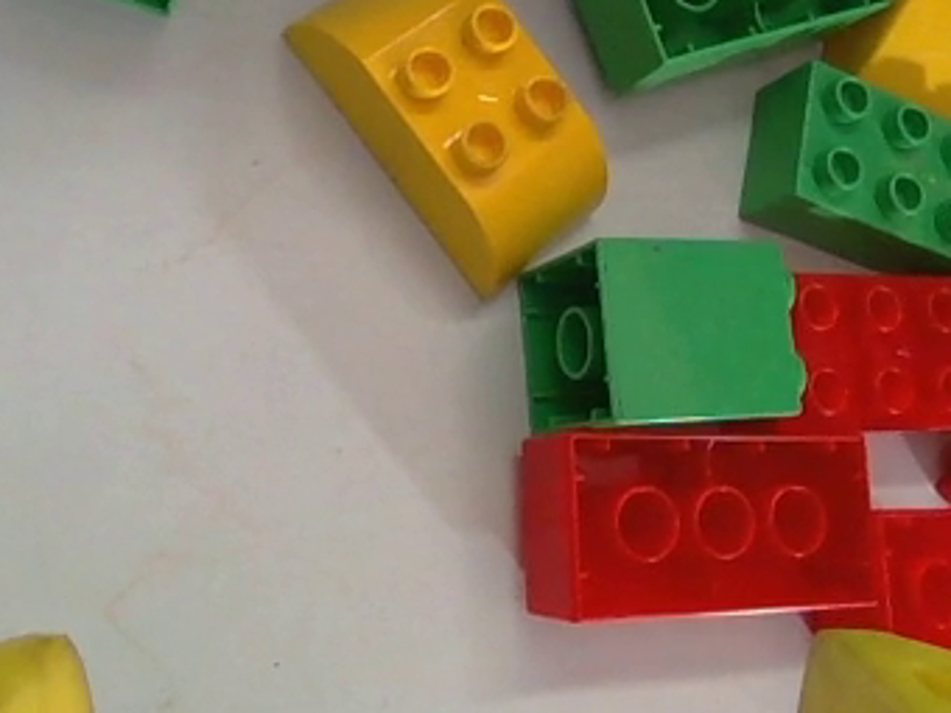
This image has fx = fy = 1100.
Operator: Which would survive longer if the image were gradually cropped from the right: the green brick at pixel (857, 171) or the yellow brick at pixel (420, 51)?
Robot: the yellow brick
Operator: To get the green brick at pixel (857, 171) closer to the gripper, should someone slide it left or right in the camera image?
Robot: left
